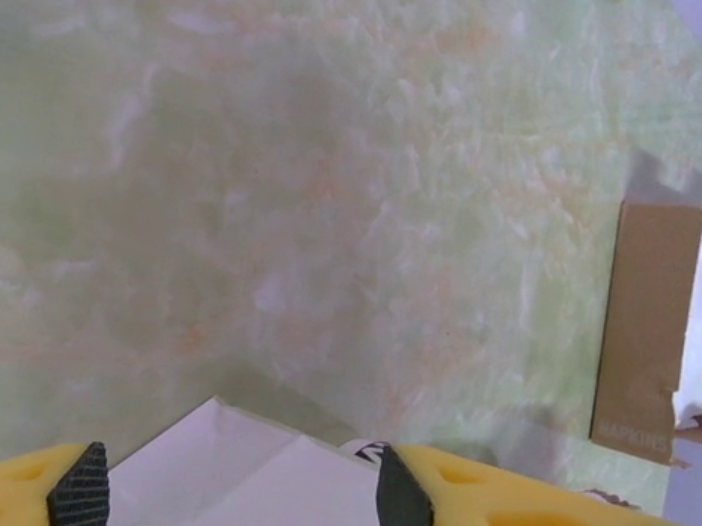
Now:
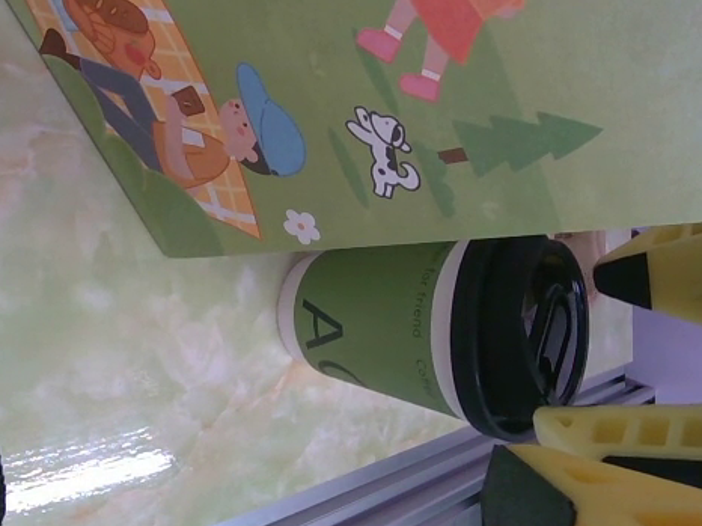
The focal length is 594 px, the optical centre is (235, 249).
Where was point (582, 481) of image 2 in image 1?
on the gripper
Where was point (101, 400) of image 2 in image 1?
out of view
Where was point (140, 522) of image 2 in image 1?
out of view
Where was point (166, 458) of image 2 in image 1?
out of view
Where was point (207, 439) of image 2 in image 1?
out of view
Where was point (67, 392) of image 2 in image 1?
out of view
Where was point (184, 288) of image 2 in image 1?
out of view
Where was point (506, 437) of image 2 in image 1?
on the gripper
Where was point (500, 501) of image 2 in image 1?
on the gripper
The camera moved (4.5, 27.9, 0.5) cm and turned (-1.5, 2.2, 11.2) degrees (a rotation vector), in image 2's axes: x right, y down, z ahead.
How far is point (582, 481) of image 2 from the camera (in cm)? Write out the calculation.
In image 1: it moves with the camera, so can't triangulate
Depth by eye ≈ 7.4 cm
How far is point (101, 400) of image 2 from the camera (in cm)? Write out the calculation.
In image 1: out of view, so can't triangulate
Depth by eye ≈ 23.8 cm
